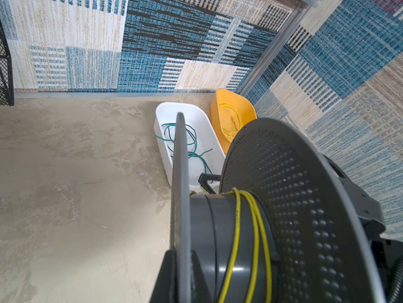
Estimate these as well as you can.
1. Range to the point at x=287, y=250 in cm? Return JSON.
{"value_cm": 10.9}
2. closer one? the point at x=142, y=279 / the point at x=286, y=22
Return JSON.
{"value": "point at x=142, y=279"}
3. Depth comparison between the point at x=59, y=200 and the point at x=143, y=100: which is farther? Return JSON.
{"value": "point at x=143, y=100"}
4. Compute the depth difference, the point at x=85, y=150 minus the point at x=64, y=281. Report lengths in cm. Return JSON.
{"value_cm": 12.8}
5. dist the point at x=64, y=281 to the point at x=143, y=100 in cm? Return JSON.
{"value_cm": 45.6}
